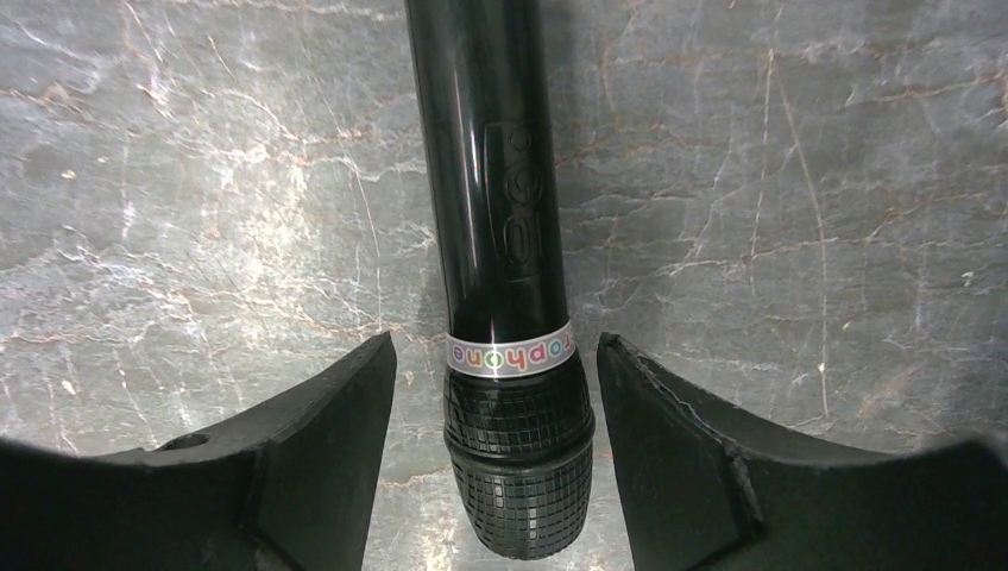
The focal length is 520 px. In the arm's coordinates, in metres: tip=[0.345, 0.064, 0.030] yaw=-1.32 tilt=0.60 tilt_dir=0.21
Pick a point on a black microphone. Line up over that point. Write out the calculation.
Black microphone: at (520, 419)
Spot straight below the gripper: (496, 344)
Gap right in the image: about 0.006 m
Gap up in the image: about -0.013 m
Image right, in the arm's axes = (cos(yaw), sin(yaw)) = (cos(-1.32), sin(-1.32)) = (0.248, -0.969)
Image up, in the arm's axes = (-sin(yaw), cos(yaw)) = (0.969, 0.248)
Move = gap right * image right + gap up * image up = 0.006 * (0.248, -0.969) + (-0.013) * (0.969, 0.248) = (-0.011, -0.009) m
New position = tip + move = (0.345, 0.064) + (-0.011, -0.009) = (0.334, 0.055) m
Length of the move = sqrt((-0.011)^2 + (-0.009)^2) = 0.014 m
Already lined up (within 0.02 m)? 0.014 < 0.02, so yes
